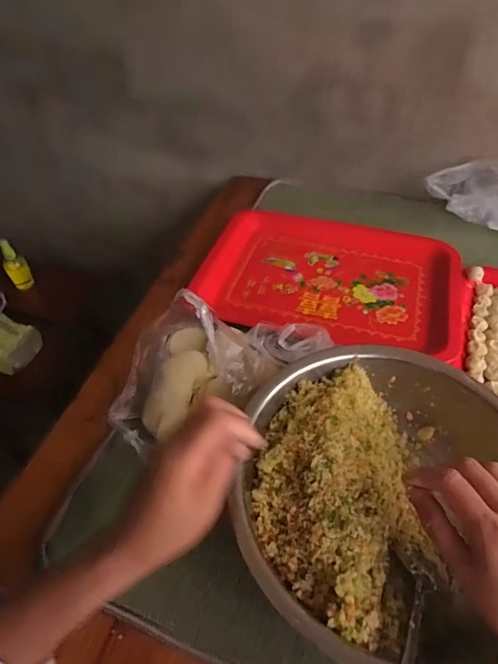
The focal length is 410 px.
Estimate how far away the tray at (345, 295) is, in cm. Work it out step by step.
Edges: (201, 263), (463, 307)
True size ≈ 41.6 cm
Size in the image = √((463 − 201)² + (307 − 263)²) = 266 px
Depth = focal length × true size / size in the image = 410 × 41.6 / 266 = 64.1 cm
